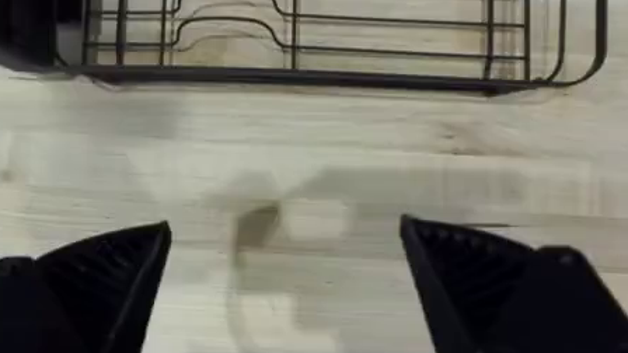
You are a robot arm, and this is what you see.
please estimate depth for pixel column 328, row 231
43.4 centimetres
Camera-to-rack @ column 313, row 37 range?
44.6 centimetres
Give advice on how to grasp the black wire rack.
Grip it firmly by a sturdy outer rim rather than the thin inner wires, and keep it level when lifting.
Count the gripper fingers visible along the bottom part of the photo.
Two gripper fingers
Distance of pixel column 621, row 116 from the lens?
45.8 centimetres
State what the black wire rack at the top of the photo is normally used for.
It is normally used to hold items such as dishes, often while they drain or dry.
